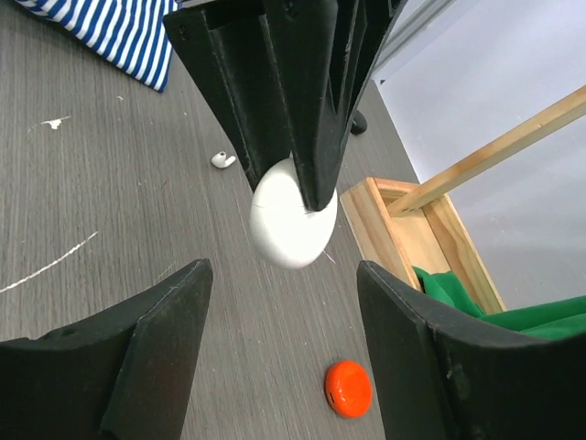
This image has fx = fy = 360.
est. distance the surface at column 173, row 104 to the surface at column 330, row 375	31 cm
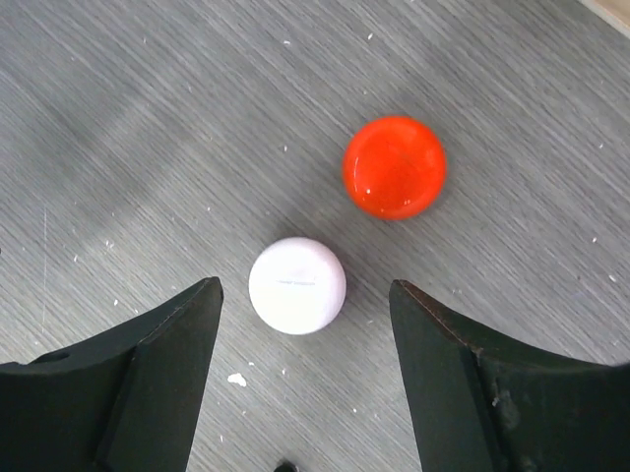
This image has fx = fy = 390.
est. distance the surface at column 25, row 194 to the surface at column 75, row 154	4 cm
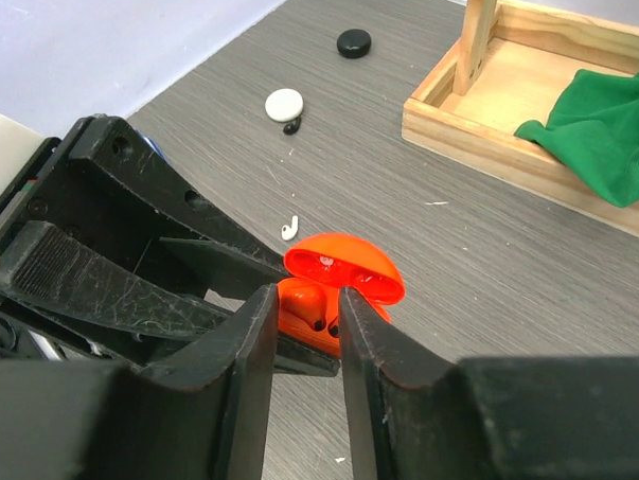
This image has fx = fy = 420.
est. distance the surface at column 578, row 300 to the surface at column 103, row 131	40 cm
